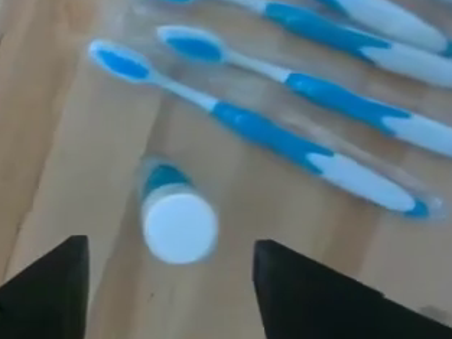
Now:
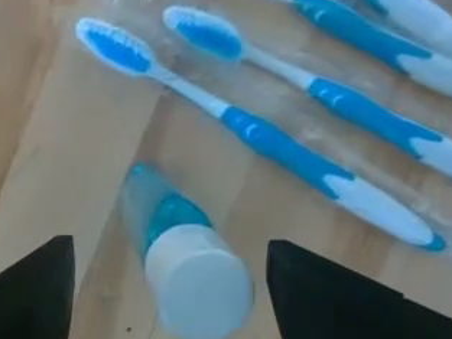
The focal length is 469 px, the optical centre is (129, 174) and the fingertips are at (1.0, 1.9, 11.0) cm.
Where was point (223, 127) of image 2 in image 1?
[215, 119]
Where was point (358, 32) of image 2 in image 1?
[324, 31]
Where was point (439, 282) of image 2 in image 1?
[430, 245]
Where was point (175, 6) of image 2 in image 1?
[165, 25]
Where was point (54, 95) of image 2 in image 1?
[76, 104]
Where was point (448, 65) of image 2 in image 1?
[408, 52]
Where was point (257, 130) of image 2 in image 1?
[244, 119]
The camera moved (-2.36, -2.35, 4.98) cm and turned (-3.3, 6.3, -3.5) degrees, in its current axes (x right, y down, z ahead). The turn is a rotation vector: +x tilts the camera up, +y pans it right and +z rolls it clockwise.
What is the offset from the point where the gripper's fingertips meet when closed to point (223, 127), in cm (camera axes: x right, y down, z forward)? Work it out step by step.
Match in image 1: (215, 119)
Lens distortion: small
Corrected for the turn = (215, 119) rotated by (3.3, -6.3, 3.5) degrees = (167, 96)
Shift in x = 167 - 223 = -56 px
Pixels from centre = 167 - 129 = 38 px
Depth = (focal length * move right - pixels from centre * move ahead) / shift = (469 * (-2.36) - 38 * 4.98) / (-56) = (-1106.84 - 189.24) / (-56) = -1296.08 / (-56) = 23.1 cm
Right of the camera = (x - centre x) * depth / focal length = (223 - 129) * 23.1 / 469 = 4.6 cm
Down from the camera = (y - centre y) * depth / focal length = (127 - 174) * 23.1 / 469 = -2.3 cm
From the fingertips = (right, down, depth) - fingertips = (4.6, -2.3, 23.1) - (1.0, 1.9, 11.0) = (3.6, -4.2, 12.1) cm
Would the fingertips close on that exact spot? no
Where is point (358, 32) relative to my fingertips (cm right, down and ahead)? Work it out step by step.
Match in image 1: (324, 31)
Lens distortion: small
Corrected for the turn = (324, 31) rotated by (3.3, -6.3, 3.5) degrees = (278, 18)
Shift in x = 278 - 358 = -80 px
Pixels from centre = 278 - 129 = 149 px
Depth = (focal length * move right - pixels from centre * move ahead) / shift = (469 * (-2.36) - 149 * 4.98) / (-80) = (-1106.84 - 742.02) / (-80) = -1848.86 / (-80) = 23.1 cm
Right of the camera ≈ 11.4 cm
Down from the camera ≈ -7.1 cm
From the fingertips = (right, down, depth) - fingertips = (11.4, -7.1, 23.1) - (1.0, 1.9, 11.0) = (10.4, -9.0, 12.1) cm
Would the fingertips close on that exact spot? no
